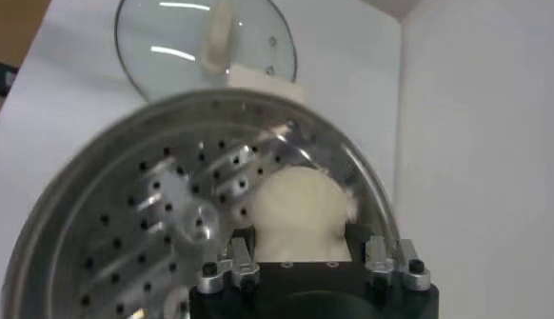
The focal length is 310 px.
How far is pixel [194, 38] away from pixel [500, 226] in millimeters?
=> distance from pixel [194, 38] to pixel [500, 226] is roughly 519 mm
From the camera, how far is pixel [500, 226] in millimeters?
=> The image puts pixel [500, 226] at a depth of 399 mm.
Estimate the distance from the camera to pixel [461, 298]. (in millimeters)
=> The camera depth at pixel [461, 298] is 419 mm.
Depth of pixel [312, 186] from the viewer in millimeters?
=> The z-distance from the camera to pixel [312, 186] is 240 mm.
